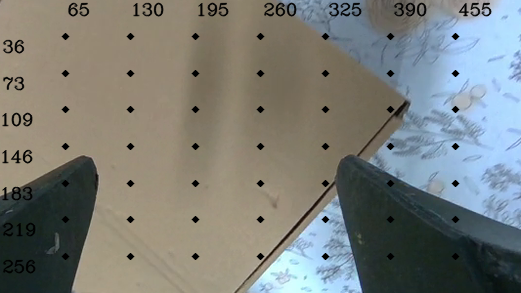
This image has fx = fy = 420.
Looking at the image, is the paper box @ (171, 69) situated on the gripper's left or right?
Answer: left
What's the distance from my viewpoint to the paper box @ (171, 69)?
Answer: 263 mm
